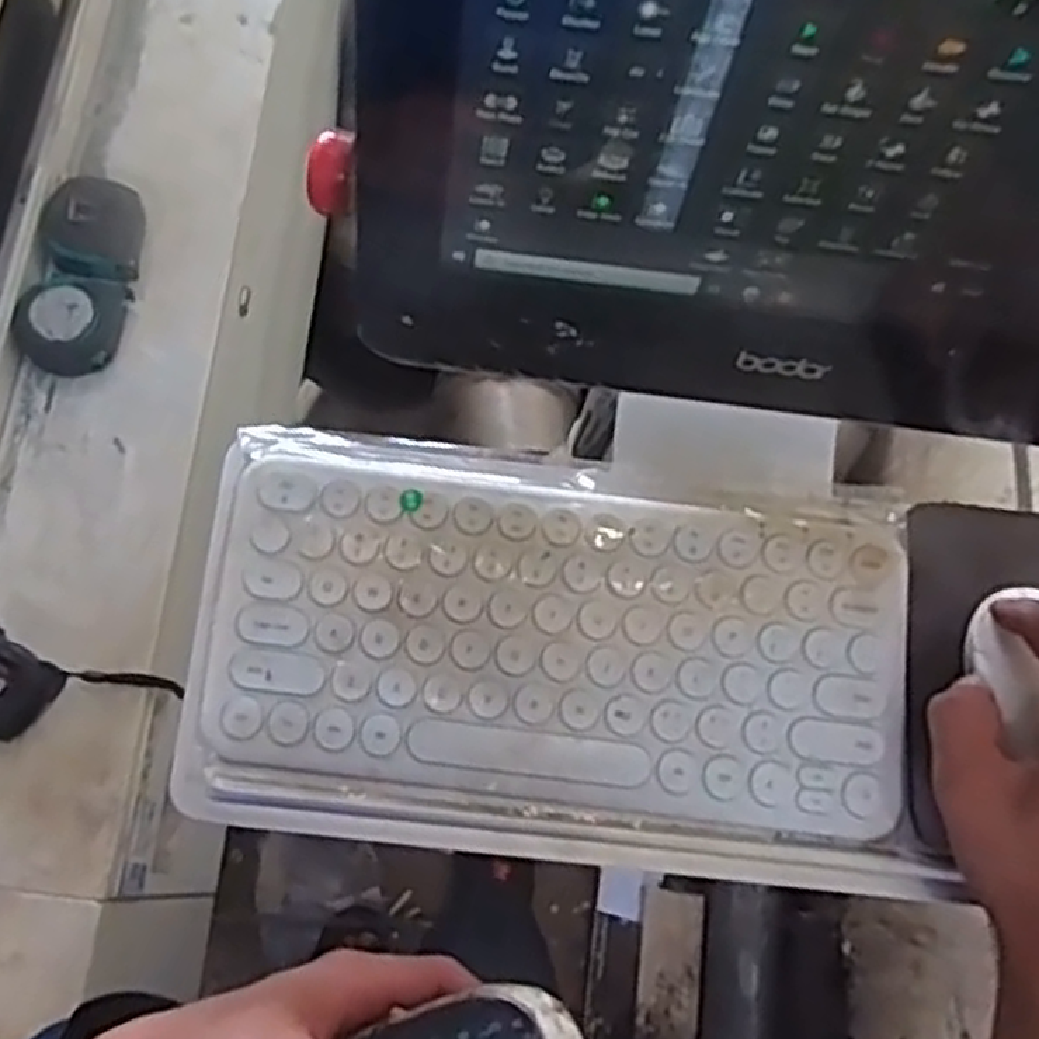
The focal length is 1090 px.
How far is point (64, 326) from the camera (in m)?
0.81
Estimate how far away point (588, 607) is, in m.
0.45
